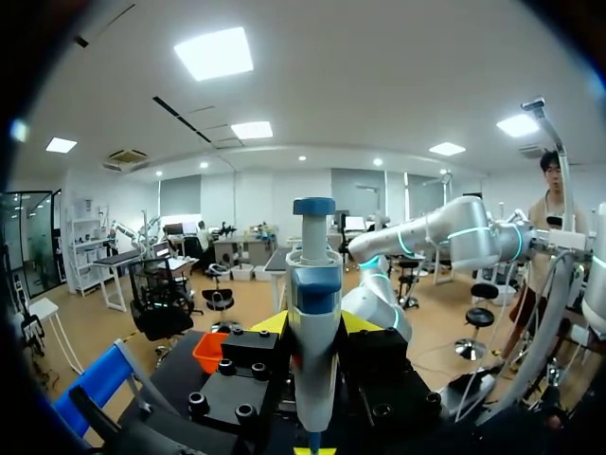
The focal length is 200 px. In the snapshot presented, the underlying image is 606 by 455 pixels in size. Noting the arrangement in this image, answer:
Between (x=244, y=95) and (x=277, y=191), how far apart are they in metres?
3.47

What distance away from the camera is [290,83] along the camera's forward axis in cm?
163.4

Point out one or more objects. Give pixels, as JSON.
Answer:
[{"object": "pipette", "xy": [312, 323]}]

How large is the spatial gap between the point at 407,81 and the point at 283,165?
3.92m

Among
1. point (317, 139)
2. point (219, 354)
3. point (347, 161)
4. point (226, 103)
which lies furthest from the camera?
point (347, 161)

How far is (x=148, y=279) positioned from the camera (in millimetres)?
1538

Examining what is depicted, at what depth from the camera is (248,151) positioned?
354.2cm

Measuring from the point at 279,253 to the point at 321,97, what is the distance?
6.667ft

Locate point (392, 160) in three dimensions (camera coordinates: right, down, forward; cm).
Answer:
(191.1, -180.1, 425.7)

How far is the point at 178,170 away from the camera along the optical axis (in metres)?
4.04

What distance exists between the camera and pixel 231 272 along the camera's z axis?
3.63m

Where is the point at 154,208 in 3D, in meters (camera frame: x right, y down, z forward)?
(-4.997, -0.913, 4.920)

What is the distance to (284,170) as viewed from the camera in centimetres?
515.4

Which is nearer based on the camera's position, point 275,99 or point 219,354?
point 219,354

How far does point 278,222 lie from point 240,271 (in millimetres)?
1989

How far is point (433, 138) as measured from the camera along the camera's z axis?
111.07 inches

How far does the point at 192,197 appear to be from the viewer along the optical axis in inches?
197.50

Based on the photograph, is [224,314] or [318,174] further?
[318,174]
